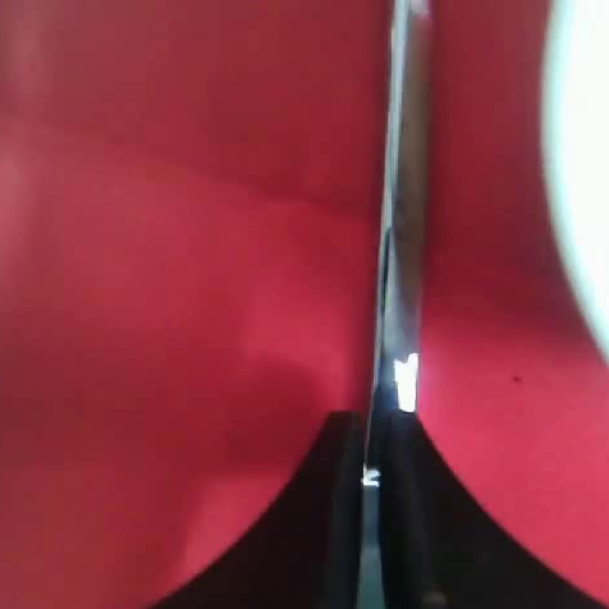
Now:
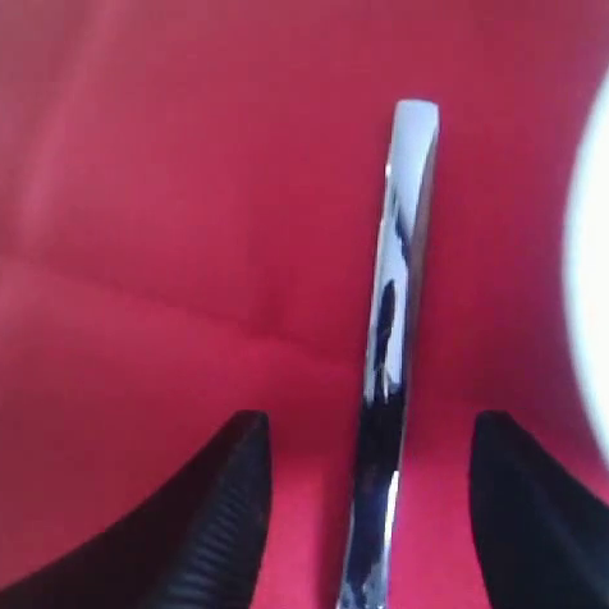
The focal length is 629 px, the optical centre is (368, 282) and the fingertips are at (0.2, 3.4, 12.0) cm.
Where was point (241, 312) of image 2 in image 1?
[255, 173]
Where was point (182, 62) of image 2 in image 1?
out of view
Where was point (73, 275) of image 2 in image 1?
[74, 132]
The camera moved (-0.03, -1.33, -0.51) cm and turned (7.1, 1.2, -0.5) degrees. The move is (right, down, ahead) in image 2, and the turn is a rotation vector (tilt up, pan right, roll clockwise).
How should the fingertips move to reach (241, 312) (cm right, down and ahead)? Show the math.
Same point in image 1: (255, 173)
Lens distortion: small
Corrected for the turn = (255, 173) rotated by (-7.1, -1.2, 0.5) degrees = (244, 251)
Shift in y = 251 − 312 = -61 px
Pixels from centre = 251 − 282 = -31 px
Depth = (focal length × move down − pixels from centre × move ahead) ÷ shift = (629 × (-1.33) − (-31) × (-0.51)) ÷ (-61) = (-836.57 − 15.81) ÷ (-61) = -852.38 ÷ (-61) = 14.0 cm
Right of the camera = (x − centre x) × depth ÷ focal length = (241 − 368) × 14.0 ÷ 629 = -2.8 cm
Down from the camera = (y − centre y) × depth ÷ focal length = (312 − 282) × 14.0 ÷ 629 = 0.7 cm
From the fingertips = (right, down, depth) − fingertips = (-2.8, 0.7, 14.0) − (0.2, 3.4, 12.0) = (-3.0, -2.7, 2.0) cm
Would closing now pinch that exact spot? no
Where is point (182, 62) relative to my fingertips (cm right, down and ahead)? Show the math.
Same point in image 1: out of view, so can't triangulate
Depth by eye ≈ 14.0 cm
Right of the camera = (x − centre x) × depth ÷ focal length = (182 − 368) × 14.0 ÷ 629 = -4.1 cm
Down from the camera = (y − centre y) × depth ÷ focal length = (62 − 282) × 14.0 ÷ 629 = -4.9 cm
From the fingertips = (right, down, depth) − fingertips = (-4.1, -4.9, 14.0) − (0.2, 3.4, 12.0) = (-4.3, -8.3, 2.0) cm
Would closing now pinch that exact spot? no
